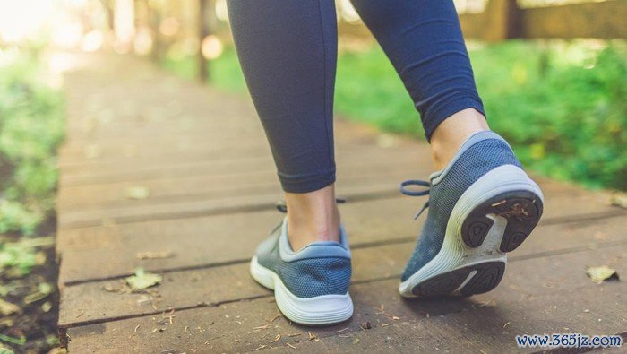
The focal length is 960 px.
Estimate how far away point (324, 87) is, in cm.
94.4
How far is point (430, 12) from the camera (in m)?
0.958
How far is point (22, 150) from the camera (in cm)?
188.4
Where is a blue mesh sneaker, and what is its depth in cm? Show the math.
Location: (472, 220)
Endpoints: (433, 295), (508, 146)
Span in the image = sqrt((508 - 433)**2 + (295 - 146)**2) = 167 px
Physical span ~ 15.8 cm
Depth = focal length * physical span / span in the image = 960 * 15.8 / 167 = 90.8 cm
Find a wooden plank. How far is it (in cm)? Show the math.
Location: (269, 201)
Endpoints: (63, 201), (605, 196)
Span in the image = sqrt((605 - 63)**2 + (201 - 196)**2) = 542 px
Physical span ~ 80.2 cm
Depth = focal length * physical span / span in the image = 960 * 80.2 / 542 = 142.1 cm
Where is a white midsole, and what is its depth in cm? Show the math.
Location: (458, 217)
Endpoints: (415, 296), (520, 170)
Span in the image = sqrt((520 - 415)**2 + (296 - 170)**2) = 164 px
Physical span ~ 15.6 cm
Depth = focal length * physical span / span in the image = 960 * 15.6 / 164 = 91.3 cm
